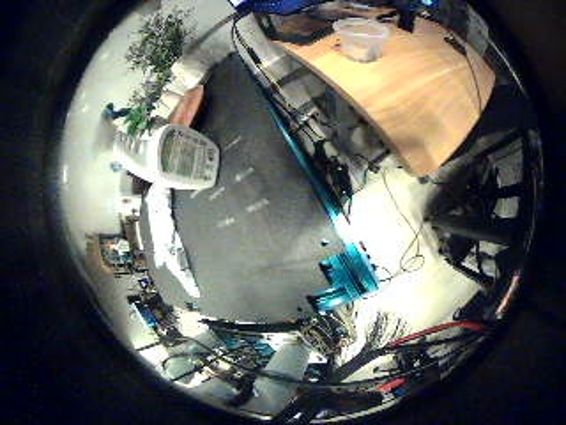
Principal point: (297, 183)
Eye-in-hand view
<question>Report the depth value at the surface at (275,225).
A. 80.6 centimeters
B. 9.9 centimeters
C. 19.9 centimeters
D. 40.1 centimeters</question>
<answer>C</answer>
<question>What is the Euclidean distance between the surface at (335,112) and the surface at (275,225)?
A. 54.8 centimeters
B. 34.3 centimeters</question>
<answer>A</answer>
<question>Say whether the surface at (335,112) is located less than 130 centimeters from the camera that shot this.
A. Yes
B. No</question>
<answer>A</answer>
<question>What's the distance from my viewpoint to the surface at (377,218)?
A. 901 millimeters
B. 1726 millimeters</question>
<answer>A</answer>
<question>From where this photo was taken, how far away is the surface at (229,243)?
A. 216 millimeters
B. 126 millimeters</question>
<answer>A</answer>
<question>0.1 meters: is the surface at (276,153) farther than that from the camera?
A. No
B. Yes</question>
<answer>B</answer>
